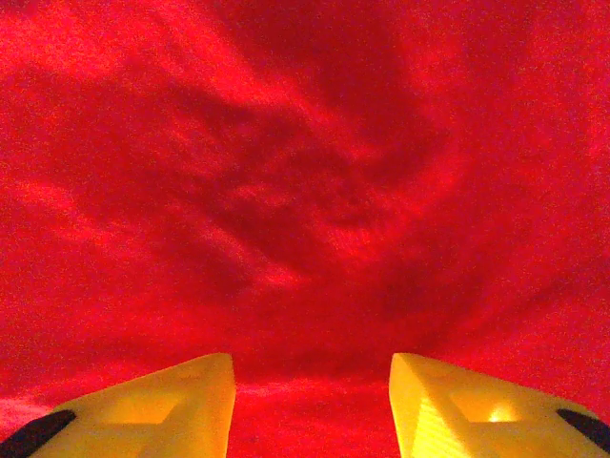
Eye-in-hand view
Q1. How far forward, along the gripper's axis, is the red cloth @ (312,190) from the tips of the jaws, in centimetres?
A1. 1.8 cm

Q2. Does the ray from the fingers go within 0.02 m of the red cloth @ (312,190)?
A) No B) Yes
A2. A

